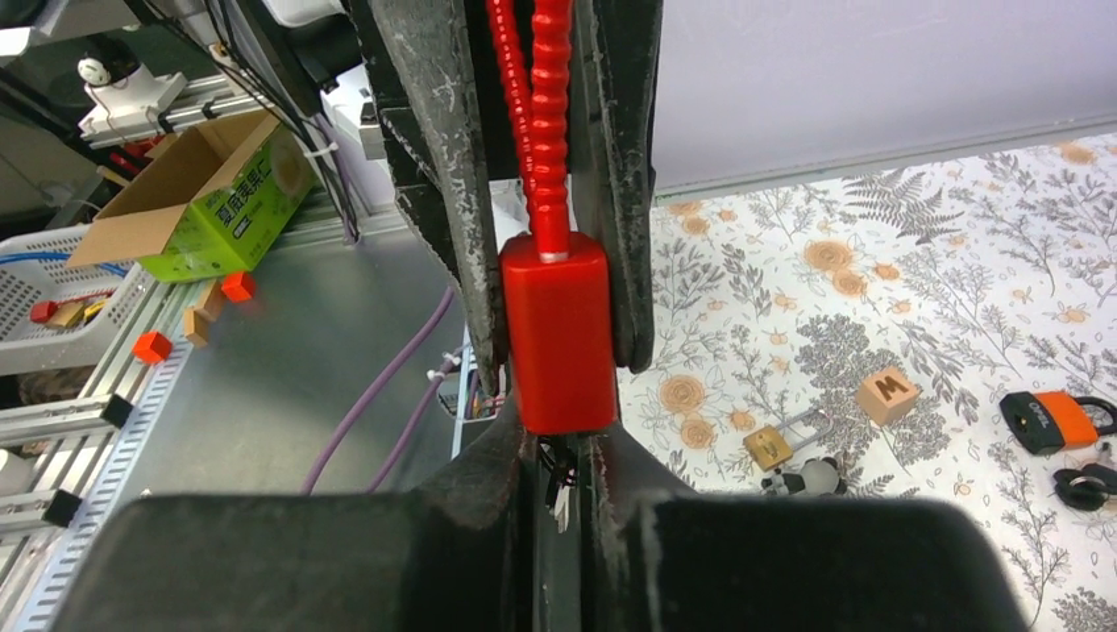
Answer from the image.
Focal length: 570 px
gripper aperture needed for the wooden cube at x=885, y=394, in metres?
Around 0.041 metres.
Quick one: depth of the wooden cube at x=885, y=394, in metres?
Around 0.438 metres.
